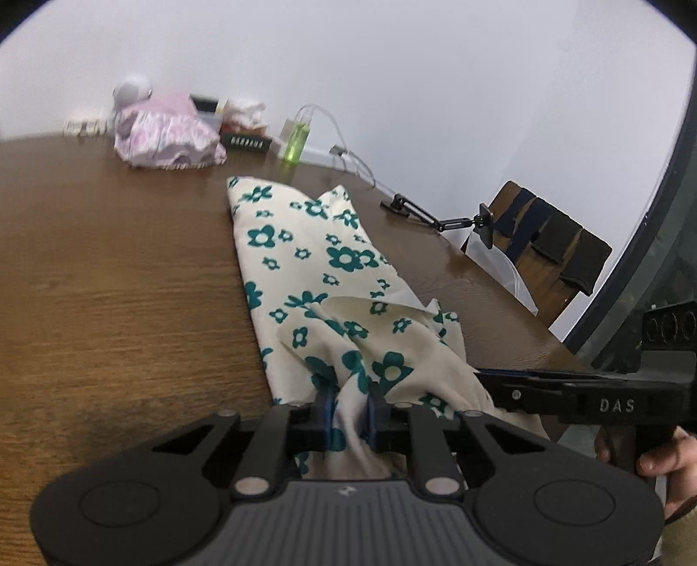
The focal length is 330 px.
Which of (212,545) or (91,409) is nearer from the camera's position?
(212,545)

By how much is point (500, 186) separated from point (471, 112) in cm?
40.7

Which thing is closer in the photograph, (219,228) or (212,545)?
(212,545)

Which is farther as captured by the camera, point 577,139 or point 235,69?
point 577,139

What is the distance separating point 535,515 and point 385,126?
0.910 meters

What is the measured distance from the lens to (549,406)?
5.54 inches

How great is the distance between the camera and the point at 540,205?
2.605ft

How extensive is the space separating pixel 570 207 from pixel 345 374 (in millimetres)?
1232

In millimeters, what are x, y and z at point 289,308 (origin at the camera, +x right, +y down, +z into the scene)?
(-37, -3, 204)

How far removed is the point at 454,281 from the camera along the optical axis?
1.357 feet

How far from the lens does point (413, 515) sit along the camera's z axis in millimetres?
50

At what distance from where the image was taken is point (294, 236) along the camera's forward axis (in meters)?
0.272

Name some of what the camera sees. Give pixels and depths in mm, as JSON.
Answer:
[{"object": "green bottle", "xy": [296, 139], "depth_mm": 588}, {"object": "chair", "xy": [553, 248], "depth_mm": 745}, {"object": "folded pink garment", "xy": [166, 135], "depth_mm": 327}, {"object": "brown wooden table", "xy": [109, 270], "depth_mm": 186}, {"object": "black phone stand", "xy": [440, 226], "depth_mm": 597}]

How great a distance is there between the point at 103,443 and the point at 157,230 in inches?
8.03

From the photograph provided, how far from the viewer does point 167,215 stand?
273 mm

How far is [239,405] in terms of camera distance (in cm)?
15.6

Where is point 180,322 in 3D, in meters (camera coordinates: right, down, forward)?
(-0.104, 0.005, 0.182)

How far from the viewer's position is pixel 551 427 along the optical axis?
0.230 metres
